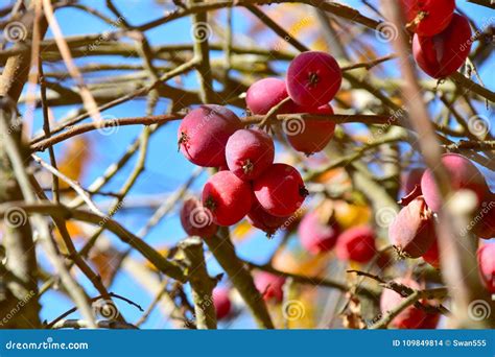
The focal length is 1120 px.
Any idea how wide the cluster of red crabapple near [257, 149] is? 6.0 centimetres
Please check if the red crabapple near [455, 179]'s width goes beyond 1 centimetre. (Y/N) Y
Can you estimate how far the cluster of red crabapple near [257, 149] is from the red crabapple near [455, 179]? 8.3 centimetres
